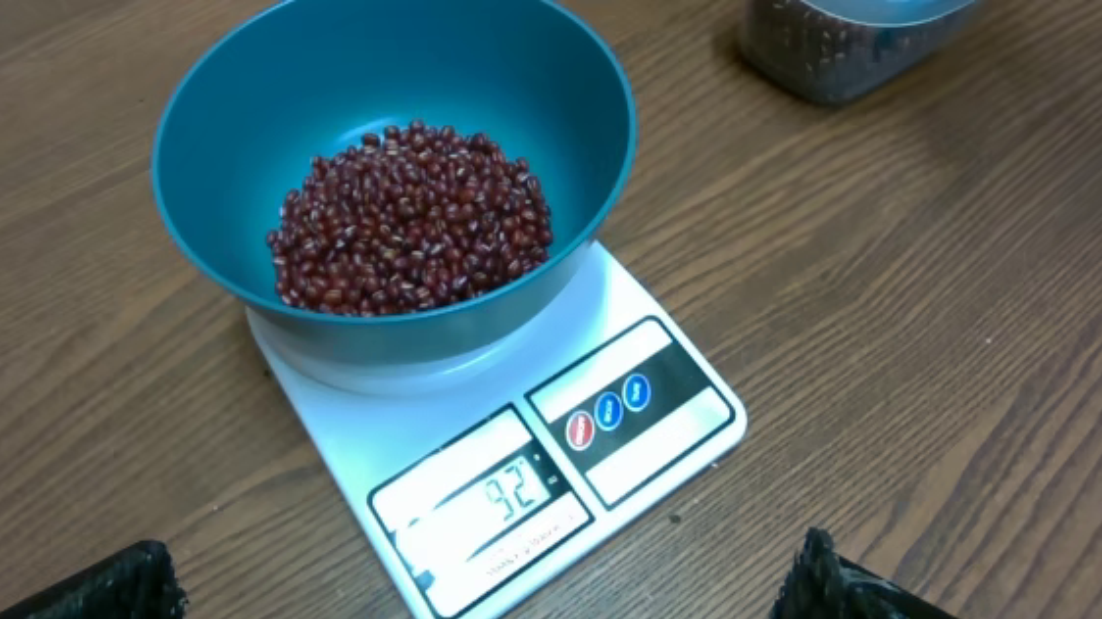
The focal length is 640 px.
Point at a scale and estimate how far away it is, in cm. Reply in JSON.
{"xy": [504, 449], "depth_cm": 24.9}
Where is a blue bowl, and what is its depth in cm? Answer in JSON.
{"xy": [330, 69], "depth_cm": 27.6}
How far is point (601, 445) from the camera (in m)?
0.250
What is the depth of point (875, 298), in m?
0.298
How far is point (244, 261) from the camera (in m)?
0.249
